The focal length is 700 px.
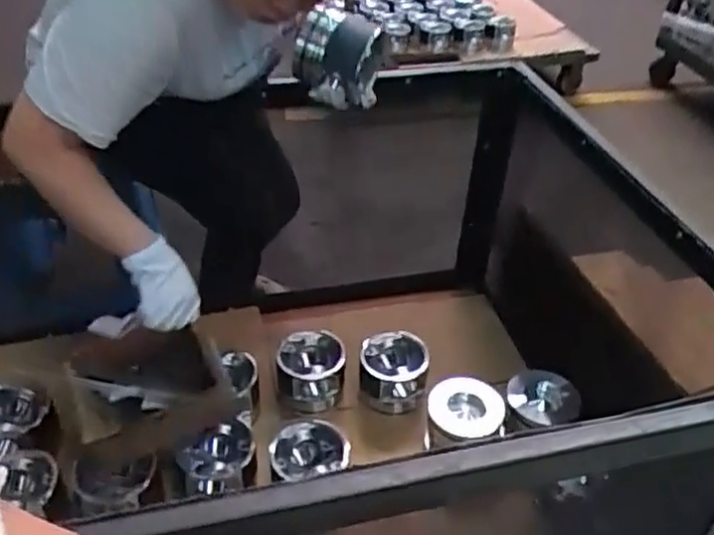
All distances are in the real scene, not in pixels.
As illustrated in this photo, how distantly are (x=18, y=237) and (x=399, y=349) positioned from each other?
857mm

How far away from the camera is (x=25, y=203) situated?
4.700 feet

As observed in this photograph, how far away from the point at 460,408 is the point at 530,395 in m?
0.14

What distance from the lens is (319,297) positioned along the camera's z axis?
1.40 m

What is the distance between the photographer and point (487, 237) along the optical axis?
1.45m

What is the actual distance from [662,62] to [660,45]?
85 millimetres

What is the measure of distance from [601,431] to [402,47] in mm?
2185

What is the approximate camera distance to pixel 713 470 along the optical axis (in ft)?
2.33

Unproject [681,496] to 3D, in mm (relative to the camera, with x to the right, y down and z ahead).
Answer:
(346, 244, 742)

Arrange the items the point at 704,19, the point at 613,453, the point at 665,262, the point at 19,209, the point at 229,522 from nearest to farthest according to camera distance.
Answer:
the point at 229,522 → the point at 613,453 → the point at 19,209 → the point at 665,262 → the point at 704,19

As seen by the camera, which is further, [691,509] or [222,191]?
[222,191]

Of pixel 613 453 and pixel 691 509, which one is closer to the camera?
pixel 613 453

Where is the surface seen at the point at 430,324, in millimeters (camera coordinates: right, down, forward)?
(147, 115, 1398)

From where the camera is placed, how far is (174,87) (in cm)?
100.2

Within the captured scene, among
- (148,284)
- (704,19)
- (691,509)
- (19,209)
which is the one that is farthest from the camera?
(704,19)

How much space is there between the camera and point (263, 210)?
4.149 ft

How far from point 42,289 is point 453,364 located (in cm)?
93.4

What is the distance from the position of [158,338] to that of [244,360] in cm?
20.4

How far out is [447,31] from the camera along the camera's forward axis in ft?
8.41

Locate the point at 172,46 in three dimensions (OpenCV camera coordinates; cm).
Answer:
(-24.9, -29.8, 93.8)

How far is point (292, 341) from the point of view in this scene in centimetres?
116.9

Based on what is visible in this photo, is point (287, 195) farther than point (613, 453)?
Yes

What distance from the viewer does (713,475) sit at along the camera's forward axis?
2.341ft
